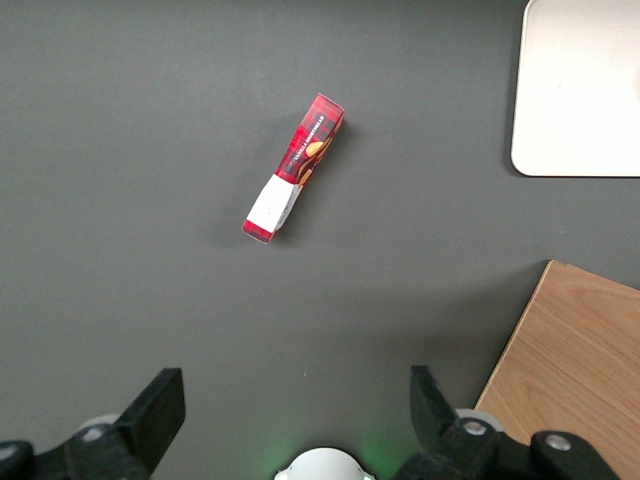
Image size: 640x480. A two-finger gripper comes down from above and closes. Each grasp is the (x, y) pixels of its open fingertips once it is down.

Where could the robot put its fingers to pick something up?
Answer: [[275, 161], [308, 181]]

